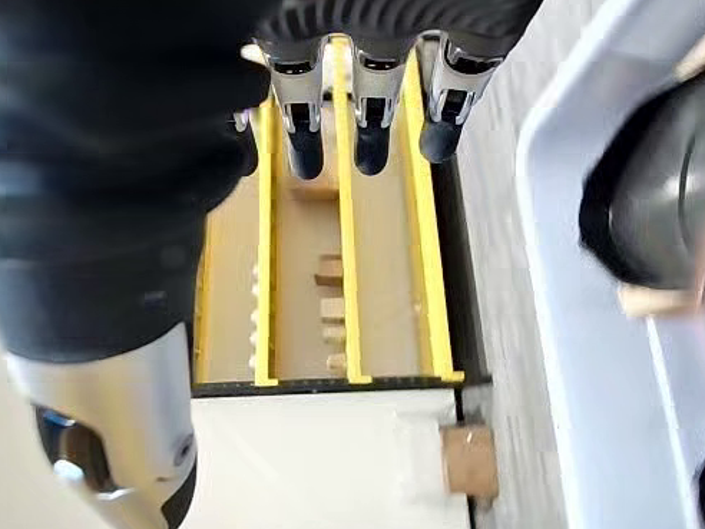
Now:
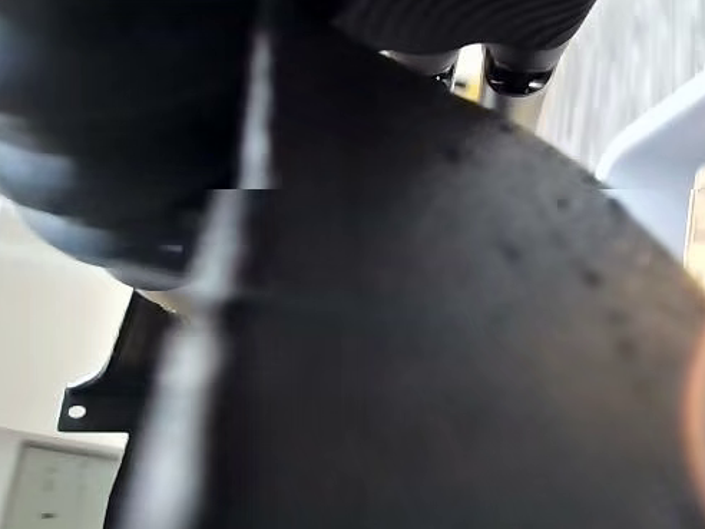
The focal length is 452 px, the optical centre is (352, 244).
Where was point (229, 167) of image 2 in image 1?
moved
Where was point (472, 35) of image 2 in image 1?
on the gripper
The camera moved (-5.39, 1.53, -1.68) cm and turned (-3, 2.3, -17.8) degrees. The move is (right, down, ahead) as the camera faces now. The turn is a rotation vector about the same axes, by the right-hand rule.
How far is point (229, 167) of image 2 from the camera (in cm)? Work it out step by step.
Match in image 1: it moved, so can't triangulate
Depth ≈ 6.7 cm
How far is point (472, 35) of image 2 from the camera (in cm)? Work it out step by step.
Match in image 1: it moves with the camera, so can't triangulate
Depth ≈ 8.9 cm
